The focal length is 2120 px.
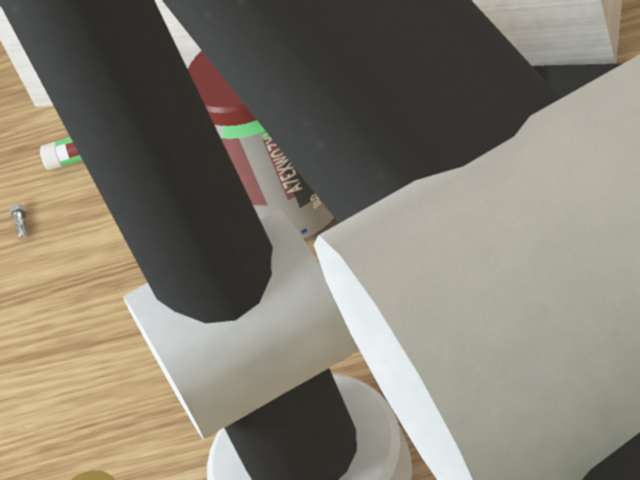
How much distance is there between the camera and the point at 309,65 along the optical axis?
50.6 cm

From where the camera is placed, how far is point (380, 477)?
108.0cm

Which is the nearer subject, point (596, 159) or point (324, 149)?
point (596, 159)

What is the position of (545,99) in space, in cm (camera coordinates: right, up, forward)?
(5.3, 3.3, 49.5)

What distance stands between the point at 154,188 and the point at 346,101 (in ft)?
1.469

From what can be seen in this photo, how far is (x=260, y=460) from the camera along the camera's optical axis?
41.82 inches

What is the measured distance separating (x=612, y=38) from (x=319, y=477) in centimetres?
35.1

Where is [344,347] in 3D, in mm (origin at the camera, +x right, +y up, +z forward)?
(12, -51, 1009)

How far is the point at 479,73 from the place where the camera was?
1.618ft

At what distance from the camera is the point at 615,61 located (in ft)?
4.165

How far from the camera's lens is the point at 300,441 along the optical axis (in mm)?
1051

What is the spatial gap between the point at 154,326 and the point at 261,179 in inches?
8.99

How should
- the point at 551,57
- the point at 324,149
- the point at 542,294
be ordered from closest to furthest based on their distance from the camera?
the point at 542,294 < the point at 324,149 < the point at 551,57

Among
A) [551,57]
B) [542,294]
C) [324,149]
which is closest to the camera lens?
[542,294]

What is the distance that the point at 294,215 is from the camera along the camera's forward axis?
1223 mm

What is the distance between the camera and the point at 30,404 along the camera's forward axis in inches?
48.03

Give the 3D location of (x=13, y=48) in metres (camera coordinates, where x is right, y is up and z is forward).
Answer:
(-0.194, 0.121, 1.342)

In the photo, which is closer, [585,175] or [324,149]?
[585,175]

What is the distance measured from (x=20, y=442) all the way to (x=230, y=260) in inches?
11.30

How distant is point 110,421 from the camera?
3.924 ft

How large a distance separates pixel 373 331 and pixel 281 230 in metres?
0.527

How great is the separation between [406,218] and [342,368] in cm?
71.5

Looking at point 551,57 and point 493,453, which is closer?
point 493,453
